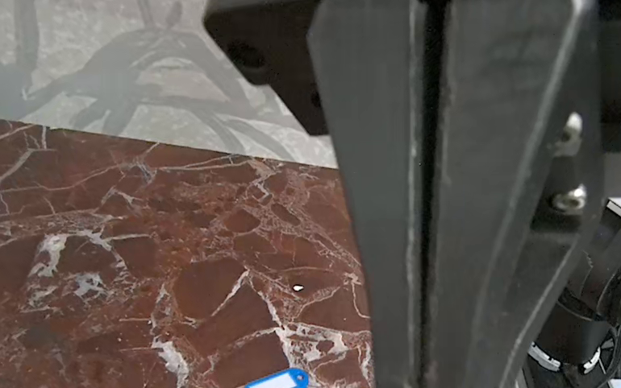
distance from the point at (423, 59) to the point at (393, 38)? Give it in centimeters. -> approximately 0.6 cm
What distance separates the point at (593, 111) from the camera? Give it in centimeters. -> approximately 9.1 cm
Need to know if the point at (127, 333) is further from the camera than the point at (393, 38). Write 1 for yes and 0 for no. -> 1
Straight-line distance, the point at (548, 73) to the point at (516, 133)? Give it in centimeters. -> approximately 0.9 cm
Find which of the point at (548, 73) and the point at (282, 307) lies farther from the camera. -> the point at (282, 307)
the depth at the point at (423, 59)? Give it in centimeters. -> approximately 8.7 cm
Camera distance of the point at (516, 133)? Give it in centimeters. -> approximately 7.7 cm
